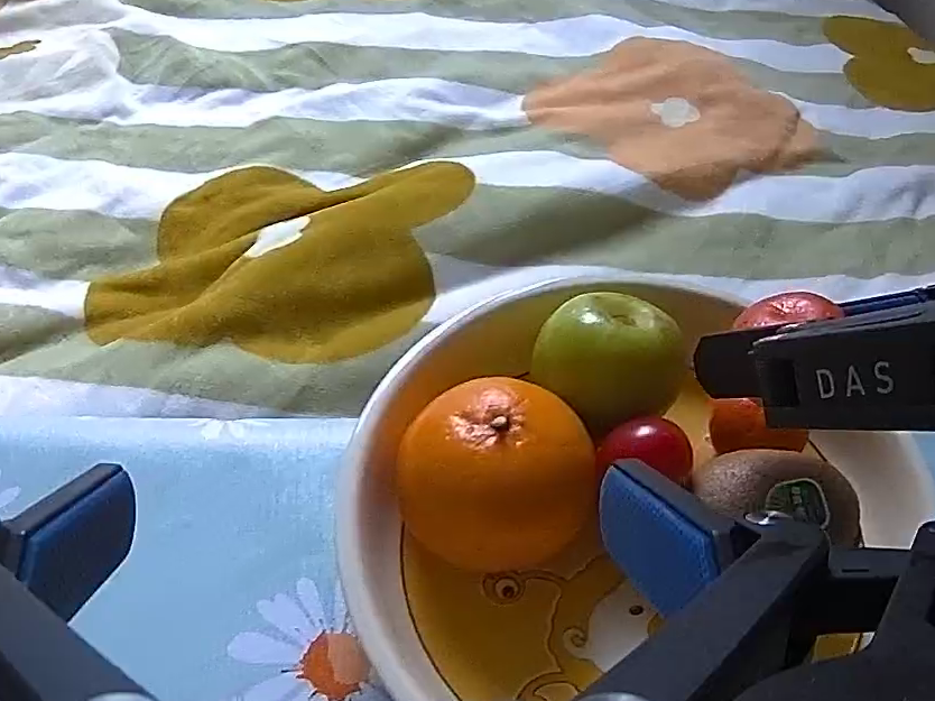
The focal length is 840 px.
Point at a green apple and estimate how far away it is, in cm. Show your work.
Position in the image: (604, 361)
Edges: (556, 309), (670, 405)
Size in the image = √((670 - 556)² + (405 - 309)²) = 149 px
Physical size ≈ 4.9 cm
Depth = focal length × physical size / size in the image = 840 × 4.9 / 149 = 27.6 cm
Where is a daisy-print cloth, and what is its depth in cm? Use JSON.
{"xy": [201, 517], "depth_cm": 27.5}
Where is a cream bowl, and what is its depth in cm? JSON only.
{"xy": [370, 494], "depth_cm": 24.4}
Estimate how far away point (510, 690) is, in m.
0.22
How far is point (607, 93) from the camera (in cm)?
78.8
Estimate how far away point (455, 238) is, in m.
0.62
